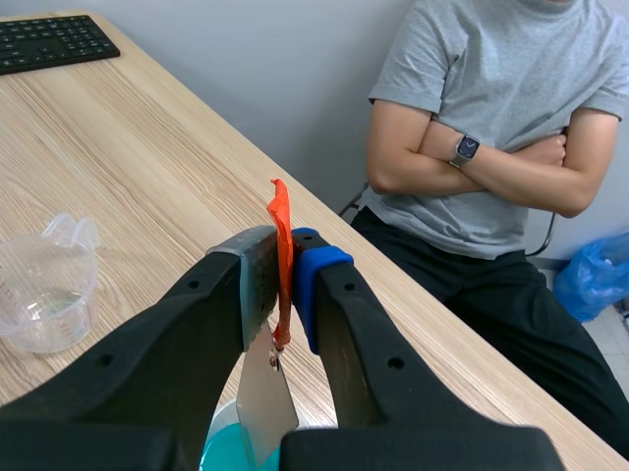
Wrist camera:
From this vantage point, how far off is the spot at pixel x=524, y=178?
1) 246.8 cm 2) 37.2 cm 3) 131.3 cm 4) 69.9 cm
4) 69.9 cm
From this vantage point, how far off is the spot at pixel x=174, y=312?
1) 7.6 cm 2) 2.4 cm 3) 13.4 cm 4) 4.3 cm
1) 7.6 cm
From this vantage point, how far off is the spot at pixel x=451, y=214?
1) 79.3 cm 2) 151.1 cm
1) 79.3 cm
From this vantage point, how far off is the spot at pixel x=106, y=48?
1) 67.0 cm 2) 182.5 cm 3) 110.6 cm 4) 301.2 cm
1) 67.0 cm
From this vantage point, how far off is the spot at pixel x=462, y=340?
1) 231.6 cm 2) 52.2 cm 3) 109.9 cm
2) 52.2 cm
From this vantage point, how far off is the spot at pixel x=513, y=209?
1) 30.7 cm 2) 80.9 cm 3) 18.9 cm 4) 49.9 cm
2) 80.9 cm
